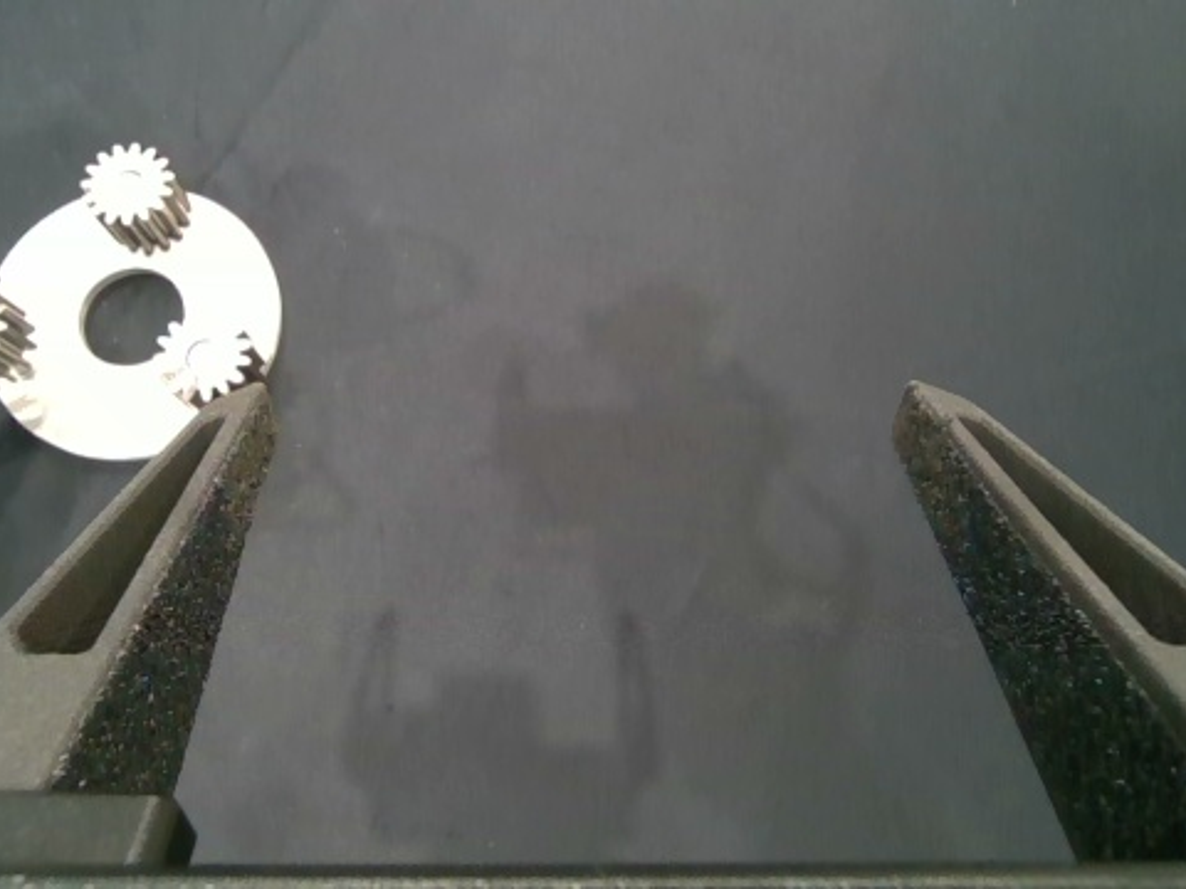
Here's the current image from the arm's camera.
To fit around the silver planetary gear near (206, 361), the fingers should spread three centimetres.
